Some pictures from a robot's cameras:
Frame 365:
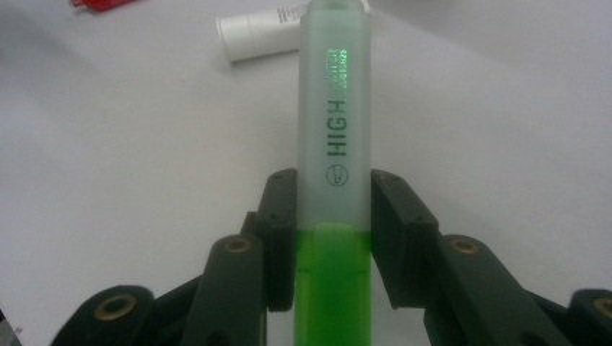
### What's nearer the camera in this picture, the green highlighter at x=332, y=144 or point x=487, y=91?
the green highlighter at x=332, y=144

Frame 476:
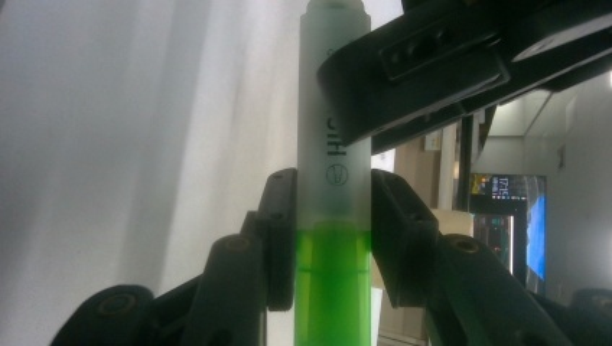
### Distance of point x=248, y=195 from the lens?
15.8 cm

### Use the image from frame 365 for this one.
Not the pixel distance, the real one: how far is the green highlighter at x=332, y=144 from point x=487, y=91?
13.6 cm

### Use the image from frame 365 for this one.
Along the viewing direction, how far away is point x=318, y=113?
8.3 cm

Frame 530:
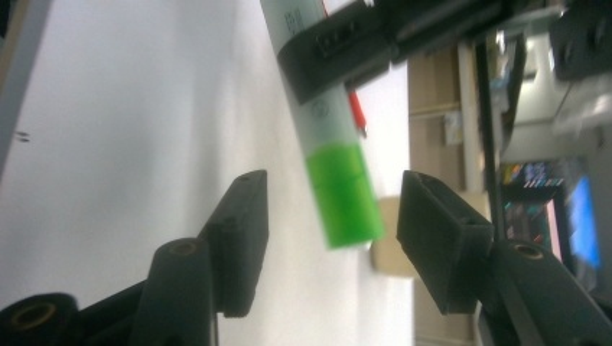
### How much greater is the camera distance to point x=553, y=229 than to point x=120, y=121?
132.1 cm

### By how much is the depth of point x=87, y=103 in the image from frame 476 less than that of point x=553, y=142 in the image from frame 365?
7.1 cm

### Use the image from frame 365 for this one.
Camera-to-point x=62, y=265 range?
15.3 cm

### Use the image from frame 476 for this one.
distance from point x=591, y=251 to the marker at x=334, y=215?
357.2 cm

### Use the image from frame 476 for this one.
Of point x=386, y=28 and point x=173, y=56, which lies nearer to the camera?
point x=386, y=28

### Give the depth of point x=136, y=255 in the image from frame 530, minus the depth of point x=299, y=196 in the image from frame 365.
3.1 cm

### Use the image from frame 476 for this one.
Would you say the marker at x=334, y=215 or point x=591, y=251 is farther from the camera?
point x=591, y=251

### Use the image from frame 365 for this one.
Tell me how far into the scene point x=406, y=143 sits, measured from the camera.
16.4 cm

